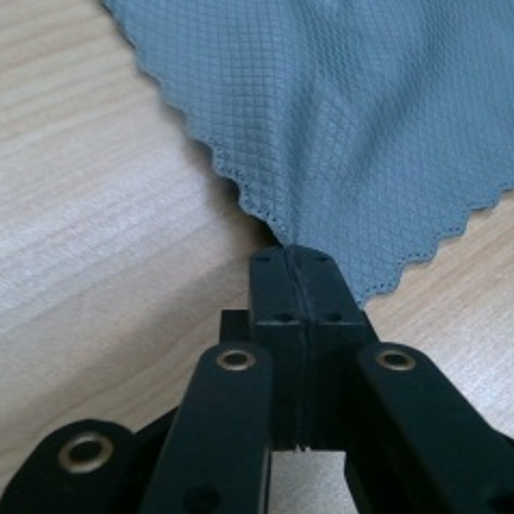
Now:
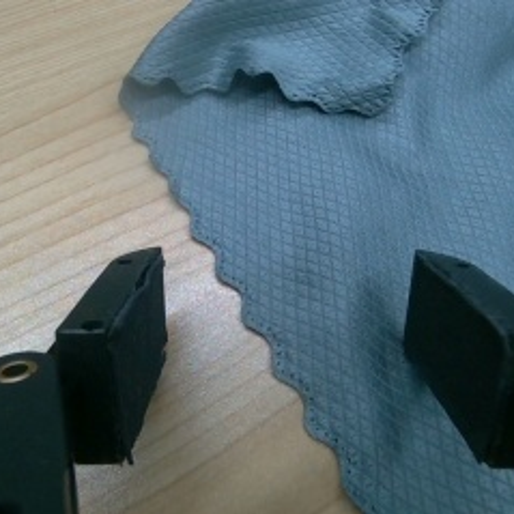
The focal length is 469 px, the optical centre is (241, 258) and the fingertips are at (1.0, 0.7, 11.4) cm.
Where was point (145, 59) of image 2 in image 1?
out of view
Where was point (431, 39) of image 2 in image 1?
out of view
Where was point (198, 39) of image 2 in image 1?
out of view
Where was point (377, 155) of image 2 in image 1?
[302, 2]
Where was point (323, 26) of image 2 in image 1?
out of view
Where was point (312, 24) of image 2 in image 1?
out of view
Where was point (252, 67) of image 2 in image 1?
out of view
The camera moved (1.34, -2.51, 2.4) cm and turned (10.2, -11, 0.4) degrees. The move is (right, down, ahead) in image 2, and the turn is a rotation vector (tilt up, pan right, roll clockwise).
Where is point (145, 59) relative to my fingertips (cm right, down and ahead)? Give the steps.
Same point in image 1: out of view, so can't triangulate
Depth ≈ 14.6 cm
Right of the camera = (x − centre x) × depth / focal length = (145 − 241) × 14.6 / 469 = -3.0 cm
Down from the camera = (y − centre y) × depth / focal length = (59 − 258) × 14.6 / 469 = -6.2 cm
From the fingertips = (right, down, depth) − fingertips = (-3.0, -6.2, 14.6) − (1.0, 0.7, 11.4) = (-4.0, -6.9, 3.2) cm
Between the fingers? no
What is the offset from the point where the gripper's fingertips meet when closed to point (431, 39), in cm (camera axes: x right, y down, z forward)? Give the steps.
Same point in image 1: out of view, so can't triangulate
Depth ≈ 16.0 cm
Right of the camera = (x − centre x) × depth / focal length = (431 − 241) × 16.0 / 469 = 6.5 cm
Down from the camera = (y − centre y) × depth / focal length = (39 − 258) × 16.0 / 469 = -7.5 cm
From the fingertips = (right, down, depth) − fingertips = (6.5, -7.5, 16.0) − (1.0, 0.7, 11.4) = (5.5, -8.2, 4.6) cm
Between the fingers? no
